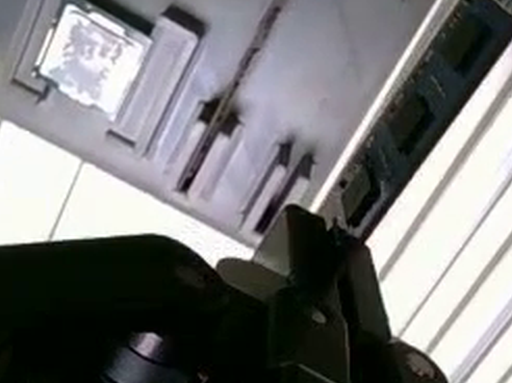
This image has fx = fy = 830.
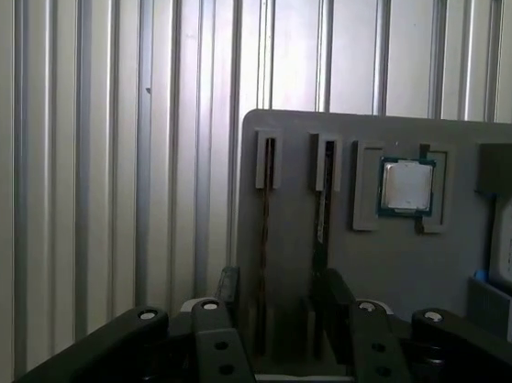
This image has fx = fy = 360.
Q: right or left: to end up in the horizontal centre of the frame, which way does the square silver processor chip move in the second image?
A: left
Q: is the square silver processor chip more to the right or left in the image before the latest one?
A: left
